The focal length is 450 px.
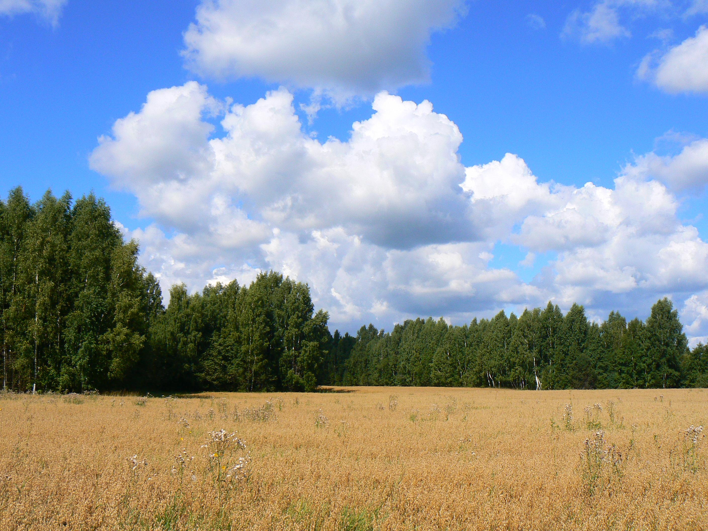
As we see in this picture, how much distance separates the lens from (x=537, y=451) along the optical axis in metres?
10.4

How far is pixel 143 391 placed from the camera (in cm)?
4028

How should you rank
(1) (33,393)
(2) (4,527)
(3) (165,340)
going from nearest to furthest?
(2) (4,527) → (1) (33,393) → (3) (165,340)

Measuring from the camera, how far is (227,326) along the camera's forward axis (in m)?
54.9

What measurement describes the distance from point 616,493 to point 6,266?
1558 inches

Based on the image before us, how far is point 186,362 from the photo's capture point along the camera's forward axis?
2021 inches

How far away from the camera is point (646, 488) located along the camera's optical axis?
23.7 ft

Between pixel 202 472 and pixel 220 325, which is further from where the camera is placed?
pixel 220 325

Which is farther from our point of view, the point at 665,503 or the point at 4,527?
the point at 665,503

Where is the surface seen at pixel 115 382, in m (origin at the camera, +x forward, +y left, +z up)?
(36.06, 19.22, -9.39)

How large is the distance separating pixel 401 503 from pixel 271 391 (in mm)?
48418

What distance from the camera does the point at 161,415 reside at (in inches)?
658

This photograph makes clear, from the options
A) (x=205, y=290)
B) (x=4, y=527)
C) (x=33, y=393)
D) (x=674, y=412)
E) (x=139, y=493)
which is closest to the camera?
(x=4, y=527)

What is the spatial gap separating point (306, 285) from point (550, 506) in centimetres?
5303

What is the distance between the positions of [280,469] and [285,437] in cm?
406

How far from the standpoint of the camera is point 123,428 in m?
12.6

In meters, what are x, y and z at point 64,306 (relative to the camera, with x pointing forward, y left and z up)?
(33.94, 21.91, -3.09)

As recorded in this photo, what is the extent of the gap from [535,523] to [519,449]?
16.7 ft

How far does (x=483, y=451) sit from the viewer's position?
10406mm

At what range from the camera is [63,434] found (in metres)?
11.3

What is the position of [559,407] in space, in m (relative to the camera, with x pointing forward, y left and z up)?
(22.41, -10.26, -7.08)

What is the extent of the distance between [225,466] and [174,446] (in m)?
3.45

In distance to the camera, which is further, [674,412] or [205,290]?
[205,290]
